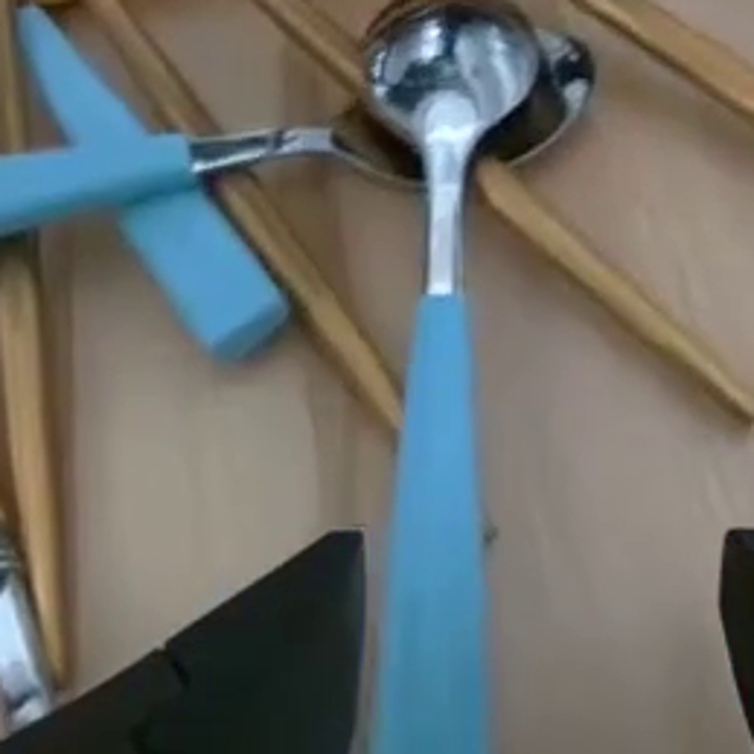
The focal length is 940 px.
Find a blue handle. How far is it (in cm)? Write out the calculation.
Pixel: (429, 749)
Edge pixels: (385, 608), (484, 608)
Apparent size = 484 - 385 = 99 px
Real size ~ 1.3 cm
Distance = focal length * real size / apparent size = 940 * 1.3 / 99 = 12.3 cm
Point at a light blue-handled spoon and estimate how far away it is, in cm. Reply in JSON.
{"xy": [455, 53], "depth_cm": 15.9}
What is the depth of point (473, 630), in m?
0.120
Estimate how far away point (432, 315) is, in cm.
13.8
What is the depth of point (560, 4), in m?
0.173
